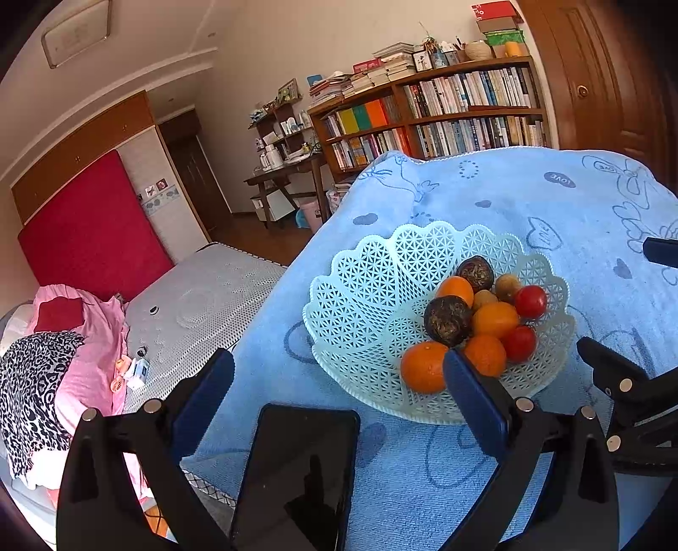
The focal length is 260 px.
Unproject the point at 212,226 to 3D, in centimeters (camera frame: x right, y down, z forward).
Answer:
(-252.4, -103.5, 483.5)

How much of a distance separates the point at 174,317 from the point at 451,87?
77.11 inches

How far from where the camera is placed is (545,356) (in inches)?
5.12

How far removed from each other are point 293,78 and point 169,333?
2.373 m

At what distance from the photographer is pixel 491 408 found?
6.5 cm

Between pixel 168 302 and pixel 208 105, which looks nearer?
pixel 168 302

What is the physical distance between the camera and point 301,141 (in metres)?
2.337

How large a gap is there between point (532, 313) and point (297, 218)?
279.4cm

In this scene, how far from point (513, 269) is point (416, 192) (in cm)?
24.5

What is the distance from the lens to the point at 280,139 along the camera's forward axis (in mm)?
2301

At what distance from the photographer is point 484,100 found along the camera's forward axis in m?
0.939

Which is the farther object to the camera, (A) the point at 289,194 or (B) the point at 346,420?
(A) the point at 289,194

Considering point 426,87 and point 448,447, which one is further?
point 426,87

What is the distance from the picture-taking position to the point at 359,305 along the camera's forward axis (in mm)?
246

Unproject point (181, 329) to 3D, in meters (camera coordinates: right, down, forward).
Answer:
(-0.766, 0.254, 1.109)

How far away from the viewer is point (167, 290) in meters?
1.619

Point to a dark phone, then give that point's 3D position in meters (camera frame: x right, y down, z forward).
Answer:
(296, 474), at (-0.027, 0.133, 0.139)

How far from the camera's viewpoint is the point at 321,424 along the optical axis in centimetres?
17.0
